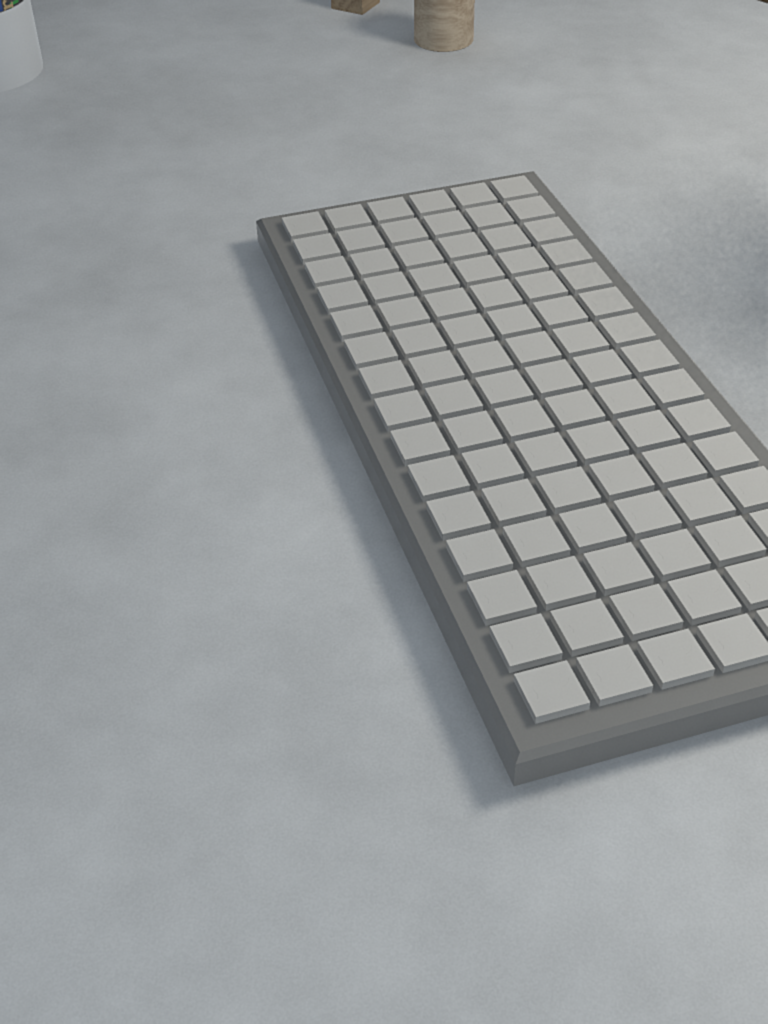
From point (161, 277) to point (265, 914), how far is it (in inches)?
12.04

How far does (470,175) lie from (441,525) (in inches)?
10.24

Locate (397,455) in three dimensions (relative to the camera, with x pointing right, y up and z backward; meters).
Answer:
(0.005, 0.019, -0.437)

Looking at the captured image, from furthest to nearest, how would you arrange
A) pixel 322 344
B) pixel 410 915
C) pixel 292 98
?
pixel 292 98 → pixel 322 344 → pixel 410 915

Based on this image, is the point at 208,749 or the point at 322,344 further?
the point at 322,344

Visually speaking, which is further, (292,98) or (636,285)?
(292,98)

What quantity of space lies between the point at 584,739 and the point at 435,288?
22.0 cm

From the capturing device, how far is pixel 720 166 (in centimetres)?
61.0

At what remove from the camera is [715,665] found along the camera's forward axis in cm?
36.7

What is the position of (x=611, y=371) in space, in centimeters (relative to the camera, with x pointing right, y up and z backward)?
(8.2, 5.1, -46.5)

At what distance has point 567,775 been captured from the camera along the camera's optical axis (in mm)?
357

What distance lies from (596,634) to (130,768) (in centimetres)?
13.8

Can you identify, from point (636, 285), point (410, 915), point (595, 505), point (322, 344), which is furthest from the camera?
point (636, 285)

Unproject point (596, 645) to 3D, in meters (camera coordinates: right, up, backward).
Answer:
(0.061, -0.038, -0.370)

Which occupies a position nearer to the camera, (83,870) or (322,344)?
(83,870)

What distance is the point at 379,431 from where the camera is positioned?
0.447 metres

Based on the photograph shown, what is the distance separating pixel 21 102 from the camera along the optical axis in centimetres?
67.5

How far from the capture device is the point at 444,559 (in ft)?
1.312

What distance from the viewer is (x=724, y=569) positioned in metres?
0.391

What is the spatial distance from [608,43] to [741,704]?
18.71 inches

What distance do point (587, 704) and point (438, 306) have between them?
0.198 meters

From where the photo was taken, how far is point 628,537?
40.6cm

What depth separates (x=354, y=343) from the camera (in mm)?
481
